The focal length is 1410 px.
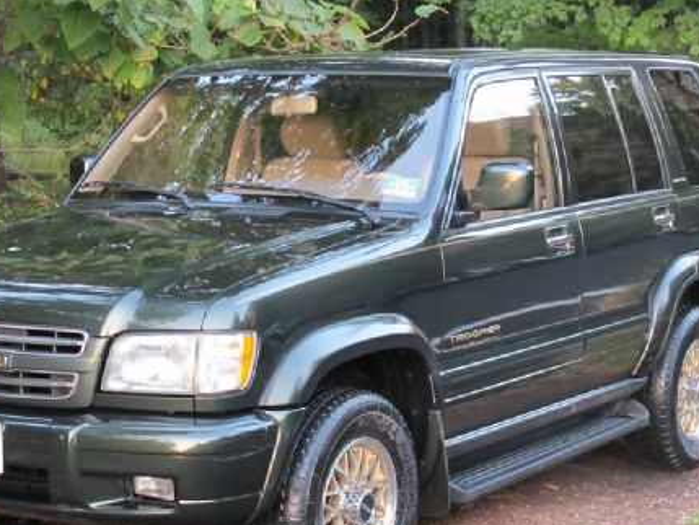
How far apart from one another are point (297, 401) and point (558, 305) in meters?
1.72

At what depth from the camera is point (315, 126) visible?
5517 mm

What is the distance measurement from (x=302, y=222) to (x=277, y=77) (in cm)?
94

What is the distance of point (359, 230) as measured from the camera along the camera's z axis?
5.00 metres

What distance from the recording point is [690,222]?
6695mm

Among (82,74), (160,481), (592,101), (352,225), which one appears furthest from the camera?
(82,74)

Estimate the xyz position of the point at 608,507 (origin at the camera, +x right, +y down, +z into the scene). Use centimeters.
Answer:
(115, 108, 624)

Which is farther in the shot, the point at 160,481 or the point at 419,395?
the point at 419,395

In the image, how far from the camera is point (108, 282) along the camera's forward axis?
4.42 metres

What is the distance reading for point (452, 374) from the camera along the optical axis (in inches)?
202

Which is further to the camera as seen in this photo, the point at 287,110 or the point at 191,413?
the point at 287,110

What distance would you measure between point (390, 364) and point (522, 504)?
1467 mm

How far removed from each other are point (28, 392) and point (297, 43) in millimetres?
3975

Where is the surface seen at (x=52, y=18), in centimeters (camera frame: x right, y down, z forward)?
(-148, -122, 703)

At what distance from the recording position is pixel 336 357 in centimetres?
454

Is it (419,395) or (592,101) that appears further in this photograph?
(592,101)

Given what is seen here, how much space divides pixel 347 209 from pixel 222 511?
4.64 ft

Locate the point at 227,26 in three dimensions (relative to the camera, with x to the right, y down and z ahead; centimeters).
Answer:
(-64, -123, 741)

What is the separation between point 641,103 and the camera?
6.62 metres

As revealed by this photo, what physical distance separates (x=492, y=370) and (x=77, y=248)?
64.5 inches

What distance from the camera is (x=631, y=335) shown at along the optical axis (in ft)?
20.5

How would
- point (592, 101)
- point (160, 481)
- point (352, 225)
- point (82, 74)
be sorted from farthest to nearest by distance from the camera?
point (82, 74) → point (592, 101) → point (352, 225) → point (160, 481)

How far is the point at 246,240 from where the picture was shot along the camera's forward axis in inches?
190
